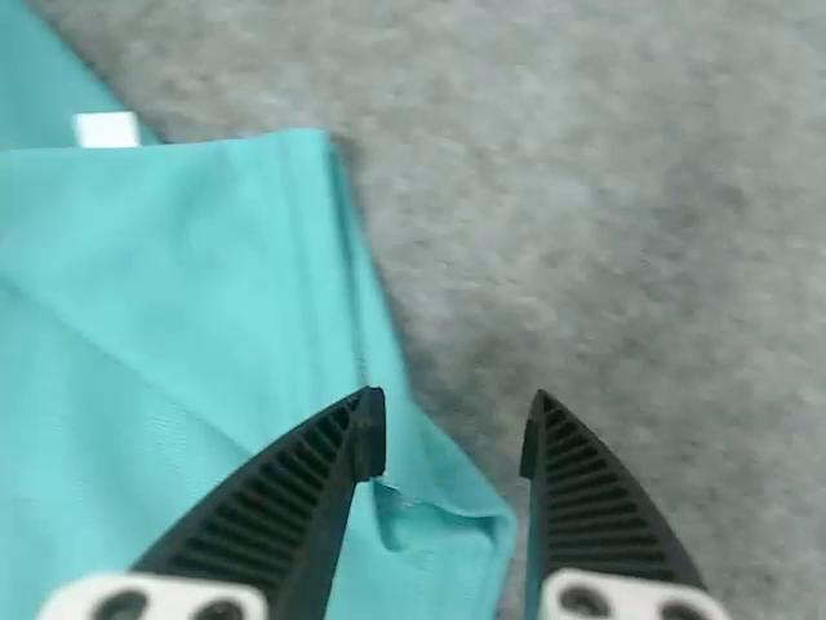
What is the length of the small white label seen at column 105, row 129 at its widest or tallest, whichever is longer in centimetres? 1.7
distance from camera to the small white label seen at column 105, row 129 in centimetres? 16.8
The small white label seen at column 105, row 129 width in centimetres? 1.0
